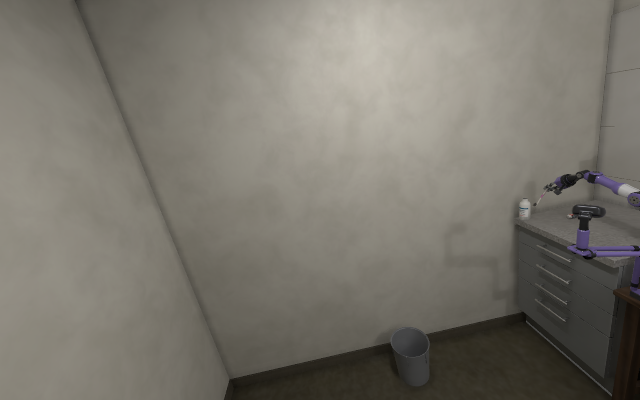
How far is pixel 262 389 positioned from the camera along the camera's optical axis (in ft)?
6.117

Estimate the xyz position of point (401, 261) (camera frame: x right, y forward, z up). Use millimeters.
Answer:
(547, 1743, -413)

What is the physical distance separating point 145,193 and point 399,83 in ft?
5.004

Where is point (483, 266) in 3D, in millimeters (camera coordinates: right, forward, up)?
(1135, 1802, -462)

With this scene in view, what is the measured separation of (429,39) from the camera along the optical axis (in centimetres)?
138.4

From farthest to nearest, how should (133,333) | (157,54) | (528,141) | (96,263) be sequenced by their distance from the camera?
(528,141) → (157,54) → (133,333) → (96,263)

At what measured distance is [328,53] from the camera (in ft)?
4.484

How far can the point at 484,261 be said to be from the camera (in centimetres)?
179.1

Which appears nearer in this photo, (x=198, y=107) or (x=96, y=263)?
(x=96, y=263)

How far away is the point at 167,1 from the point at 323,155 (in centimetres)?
106.2

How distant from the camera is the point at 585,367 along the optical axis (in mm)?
1529

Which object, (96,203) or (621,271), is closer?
(96,203)

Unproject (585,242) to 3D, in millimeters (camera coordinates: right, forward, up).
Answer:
(978, 957, -157)

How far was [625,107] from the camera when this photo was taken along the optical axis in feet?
4.738

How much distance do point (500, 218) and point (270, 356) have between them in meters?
1.856

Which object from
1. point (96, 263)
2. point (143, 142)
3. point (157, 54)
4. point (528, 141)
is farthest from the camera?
point (528, 141)

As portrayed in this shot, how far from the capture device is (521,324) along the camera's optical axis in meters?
1.929

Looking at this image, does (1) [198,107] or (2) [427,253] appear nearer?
(1) [198,107]

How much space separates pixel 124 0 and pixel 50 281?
128.1 centimetres

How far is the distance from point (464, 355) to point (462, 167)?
129.5 centimetres

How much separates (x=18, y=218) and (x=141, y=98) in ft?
2.662

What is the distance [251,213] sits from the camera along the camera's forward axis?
1575 mm

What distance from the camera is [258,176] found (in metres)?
1.517
